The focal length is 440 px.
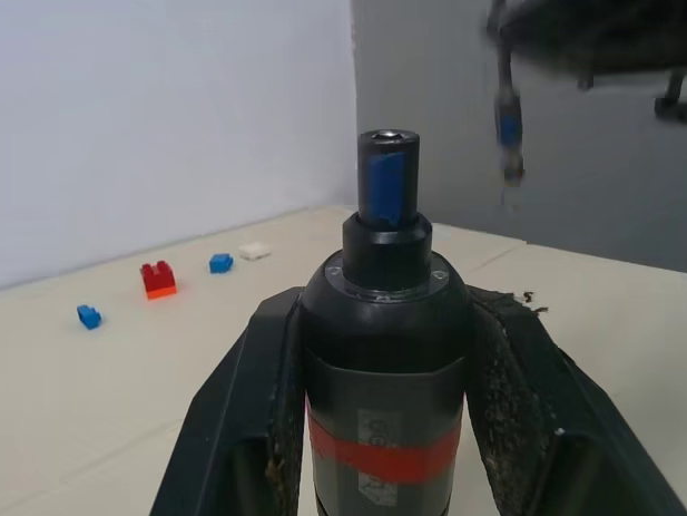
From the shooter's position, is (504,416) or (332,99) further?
(332,99)

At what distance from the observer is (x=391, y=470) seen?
82 mm

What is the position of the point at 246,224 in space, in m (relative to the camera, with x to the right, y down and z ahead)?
(-0.168, -0.058, 0.768)

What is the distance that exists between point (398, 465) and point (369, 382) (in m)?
0.020

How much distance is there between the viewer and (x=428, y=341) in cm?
7.4

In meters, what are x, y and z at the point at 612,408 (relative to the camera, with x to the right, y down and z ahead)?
(0.039, 0.022, 0.062)

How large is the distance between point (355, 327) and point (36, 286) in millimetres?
608

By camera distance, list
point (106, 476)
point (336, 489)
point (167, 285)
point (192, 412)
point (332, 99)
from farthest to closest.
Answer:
1. point (332, 99)
2. point (167, 285)
3. point (106, 476)
4. point (336, 489)
5. point (192, 412)

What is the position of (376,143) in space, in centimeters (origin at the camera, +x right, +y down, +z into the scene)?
(0.5, -1.9, 7.1)

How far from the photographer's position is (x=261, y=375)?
0.216 ft

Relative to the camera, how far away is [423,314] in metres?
0.074

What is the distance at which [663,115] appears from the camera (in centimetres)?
13.5

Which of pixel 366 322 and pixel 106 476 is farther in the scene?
pixel 106 476

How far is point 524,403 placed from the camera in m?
0.063

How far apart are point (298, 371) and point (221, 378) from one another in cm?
1.6

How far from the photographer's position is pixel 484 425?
77mm

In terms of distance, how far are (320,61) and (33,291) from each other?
582mm

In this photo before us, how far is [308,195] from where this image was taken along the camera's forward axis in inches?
33.16

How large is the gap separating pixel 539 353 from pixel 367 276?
0.098ft

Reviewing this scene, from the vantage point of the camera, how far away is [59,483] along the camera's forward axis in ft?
0.813

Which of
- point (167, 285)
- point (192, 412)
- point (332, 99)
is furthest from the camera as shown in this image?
point (332, 99)

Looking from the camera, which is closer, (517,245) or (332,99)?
(517,245)

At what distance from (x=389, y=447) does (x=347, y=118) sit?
33.03 inches
